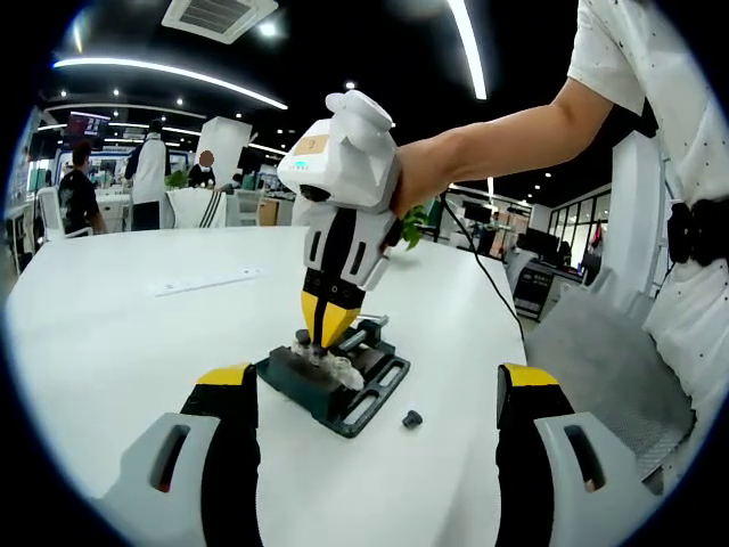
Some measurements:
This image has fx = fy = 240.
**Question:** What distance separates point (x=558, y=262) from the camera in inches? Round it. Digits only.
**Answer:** 103

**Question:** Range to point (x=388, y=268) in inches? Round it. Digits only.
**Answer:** 33

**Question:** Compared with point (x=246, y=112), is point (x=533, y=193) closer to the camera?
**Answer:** no

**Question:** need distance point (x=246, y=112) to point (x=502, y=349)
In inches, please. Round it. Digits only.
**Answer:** 247

